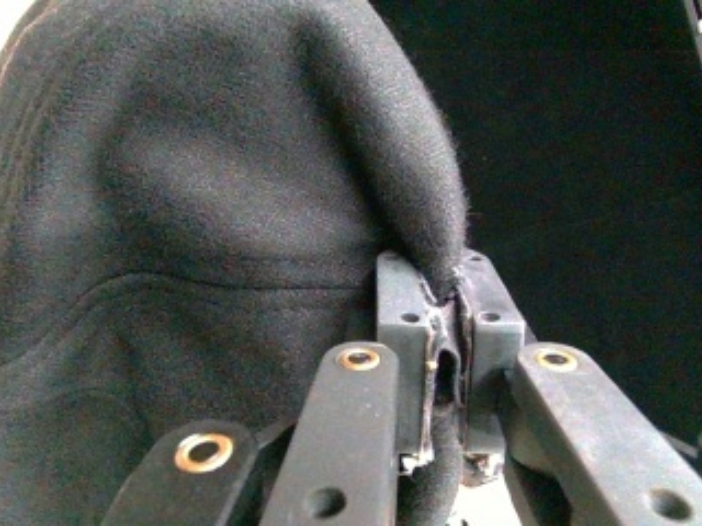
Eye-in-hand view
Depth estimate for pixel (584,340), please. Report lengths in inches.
46.6in.
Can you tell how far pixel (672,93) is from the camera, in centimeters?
98.4cm.
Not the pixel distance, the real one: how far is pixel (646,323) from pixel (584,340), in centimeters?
15.4cm.
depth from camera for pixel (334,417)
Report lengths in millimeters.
63mm.
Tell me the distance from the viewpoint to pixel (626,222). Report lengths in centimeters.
108.1cm.
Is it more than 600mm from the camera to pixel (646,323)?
Yes.
